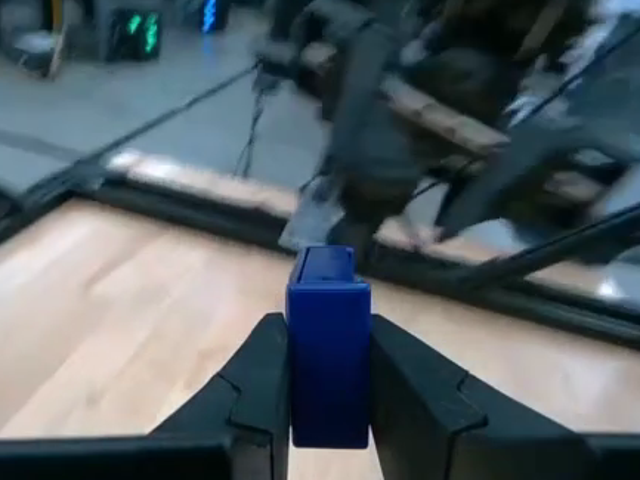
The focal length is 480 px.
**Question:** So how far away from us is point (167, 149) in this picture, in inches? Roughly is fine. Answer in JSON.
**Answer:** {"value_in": 112}

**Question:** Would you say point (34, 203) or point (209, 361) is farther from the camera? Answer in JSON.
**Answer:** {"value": "point (34, 203)"}

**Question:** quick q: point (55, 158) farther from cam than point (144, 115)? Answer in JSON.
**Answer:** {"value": false}

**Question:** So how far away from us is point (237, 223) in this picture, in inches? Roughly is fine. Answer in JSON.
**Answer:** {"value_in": 23}

